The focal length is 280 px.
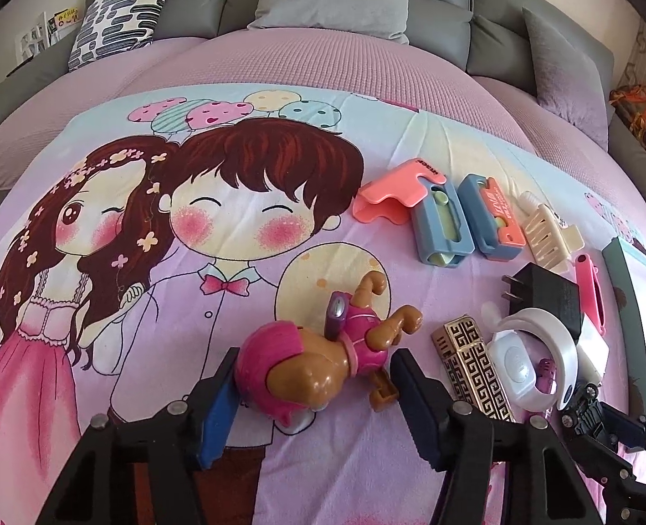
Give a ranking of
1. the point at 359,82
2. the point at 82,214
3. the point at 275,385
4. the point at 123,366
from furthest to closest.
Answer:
the point at 359,82
the point at 82,214
the point at 123,366
the point at 275,385

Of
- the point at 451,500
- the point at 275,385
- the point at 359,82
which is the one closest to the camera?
the point at 451,500

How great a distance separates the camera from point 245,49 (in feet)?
1.252

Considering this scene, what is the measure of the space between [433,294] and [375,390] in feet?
0.229

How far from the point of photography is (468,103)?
353 mm

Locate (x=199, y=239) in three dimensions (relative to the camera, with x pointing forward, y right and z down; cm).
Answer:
(14.9, -7.0, -1.4)

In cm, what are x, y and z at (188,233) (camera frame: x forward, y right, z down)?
(15.0, -7.8, -1.8)

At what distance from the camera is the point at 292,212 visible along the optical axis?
0.165 metres

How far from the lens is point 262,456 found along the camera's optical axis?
0.094 m

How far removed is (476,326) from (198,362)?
0.138 m

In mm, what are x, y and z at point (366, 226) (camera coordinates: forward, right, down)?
(167, 26, -22)

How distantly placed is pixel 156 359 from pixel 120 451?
6.3 centimetres

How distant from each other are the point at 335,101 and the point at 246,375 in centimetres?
26.9

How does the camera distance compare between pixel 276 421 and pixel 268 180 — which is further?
pixel 268 180

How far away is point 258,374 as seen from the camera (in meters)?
0.086

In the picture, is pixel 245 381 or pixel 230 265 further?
pixel 230 265

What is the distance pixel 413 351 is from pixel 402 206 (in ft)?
0.292

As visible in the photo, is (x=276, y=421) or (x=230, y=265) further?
(x=230, y=265)

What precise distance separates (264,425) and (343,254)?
0.097 m

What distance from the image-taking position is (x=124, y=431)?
57 mm

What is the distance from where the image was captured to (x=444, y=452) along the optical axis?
0.059 m

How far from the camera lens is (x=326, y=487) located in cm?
8.9

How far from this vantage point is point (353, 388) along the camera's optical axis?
11.7 centimetres
